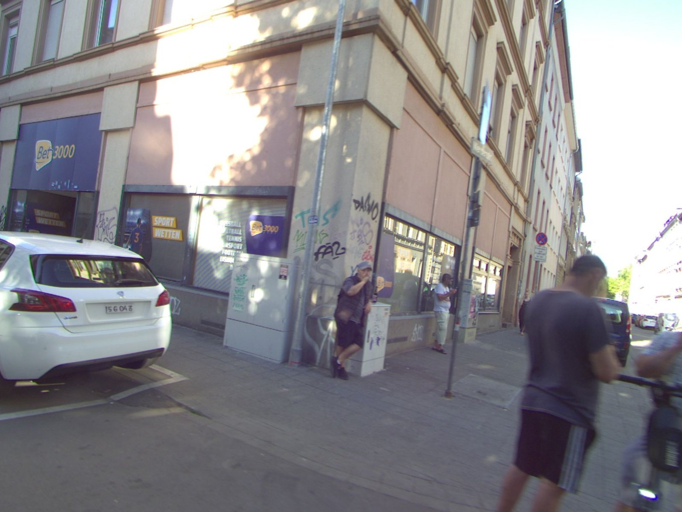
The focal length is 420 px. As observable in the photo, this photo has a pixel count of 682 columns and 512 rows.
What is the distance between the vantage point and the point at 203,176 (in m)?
7.99

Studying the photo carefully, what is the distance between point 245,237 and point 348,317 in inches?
106

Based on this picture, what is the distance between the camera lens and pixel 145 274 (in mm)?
4523

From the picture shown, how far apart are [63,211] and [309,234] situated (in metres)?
10.4

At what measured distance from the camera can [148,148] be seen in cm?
898

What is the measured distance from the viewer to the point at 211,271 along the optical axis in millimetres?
7815

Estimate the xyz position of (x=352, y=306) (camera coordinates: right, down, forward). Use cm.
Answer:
(15, 68, 589)

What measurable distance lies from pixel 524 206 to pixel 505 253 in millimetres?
4312

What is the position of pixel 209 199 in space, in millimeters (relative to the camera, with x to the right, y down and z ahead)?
(-2525, -1038, 8040)

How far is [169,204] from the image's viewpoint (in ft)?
28.1

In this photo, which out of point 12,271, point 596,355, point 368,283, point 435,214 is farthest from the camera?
point 435,214

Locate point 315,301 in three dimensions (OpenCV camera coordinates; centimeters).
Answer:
(-40, 68, 650)

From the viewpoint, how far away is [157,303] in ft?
14.8

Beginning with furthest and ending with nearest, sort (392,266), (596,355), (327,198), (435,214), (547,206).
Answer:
(547,206)
(435,214)
(392,266)
(327,198)
(596,355)

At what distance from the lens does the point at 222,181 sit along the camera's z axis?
7.68m

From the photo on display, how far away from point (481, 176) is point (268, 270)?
10.9ft

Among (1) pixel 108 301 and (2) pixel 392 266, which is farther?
(2) pixel 392 266

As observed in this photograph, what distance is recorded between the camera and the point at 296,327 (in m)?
6.40

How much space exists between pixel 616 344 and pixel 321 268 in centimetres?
472

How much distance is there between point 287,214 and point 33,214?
31.0 ft

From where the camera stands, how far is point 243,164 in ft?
24.6

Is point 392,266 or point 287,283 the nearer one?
point 287,283

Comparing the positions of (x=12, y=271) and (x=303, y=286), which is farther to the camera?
(x=303, y=286)
